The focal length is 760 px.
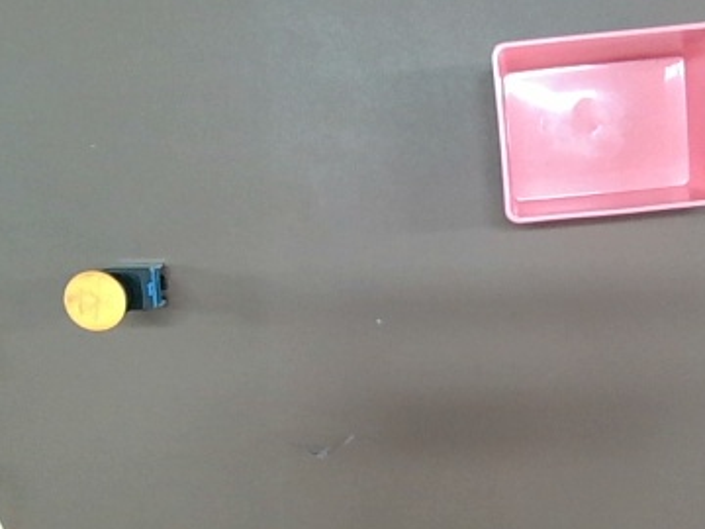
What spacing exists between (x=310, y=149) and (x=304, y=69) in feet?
0.18

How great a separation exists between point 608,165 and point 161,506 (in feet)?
1.40

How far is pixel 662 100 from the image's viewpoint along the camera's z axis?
1.682 feet

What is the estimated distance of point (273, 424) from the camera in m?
0.58

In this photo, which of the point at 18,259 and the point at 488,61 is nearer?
the point at 488,61

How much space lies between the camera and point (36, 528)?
2.035 ft

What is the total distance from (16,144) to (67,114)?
4.4 centimetres

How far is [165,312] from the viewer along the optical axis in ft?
1.92

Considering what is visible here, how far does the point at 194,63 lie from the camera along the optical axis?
559 millimetres

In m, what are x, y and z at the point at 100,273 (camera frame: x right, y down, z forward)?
(-0.158, 0.007, 0.509)

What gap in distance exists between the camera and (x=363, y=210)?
554 millimetres

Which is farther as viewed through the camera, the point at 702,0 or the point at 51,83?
the point at 51,83

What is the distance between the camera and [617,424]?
1.786 ft

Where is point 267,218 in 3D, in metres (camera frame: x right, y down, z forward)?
(-0.060, -0.032, 0.565)

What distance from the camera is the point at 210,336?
0.58 metres

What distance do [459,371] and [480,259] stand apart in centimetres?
8.5

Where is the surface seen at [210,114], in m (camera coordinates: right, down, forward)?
(-0.098, -0.105, 0.562)

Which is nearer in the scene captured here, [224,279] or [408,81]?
[408,81]

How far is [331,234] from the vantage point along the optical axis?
0.56m

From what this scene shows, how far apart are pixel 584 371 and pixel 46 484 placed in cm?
42.5

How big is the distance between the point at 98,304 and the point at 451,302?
236mm
